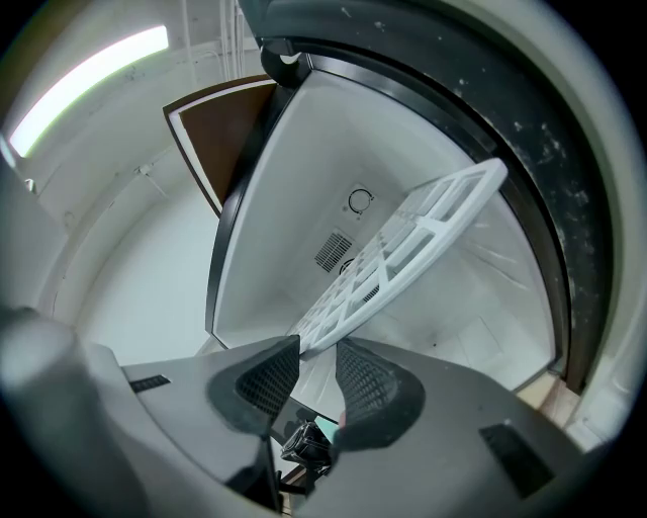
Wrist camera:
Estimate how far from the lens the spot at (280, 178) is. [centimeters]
Around 12.3 cm.
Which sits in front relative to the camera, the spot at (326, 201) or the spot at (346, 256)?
The spot at (326, 201) is nearer.
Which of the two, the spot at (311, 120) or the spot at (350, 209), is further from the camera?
The spot at (350, 209) is further.
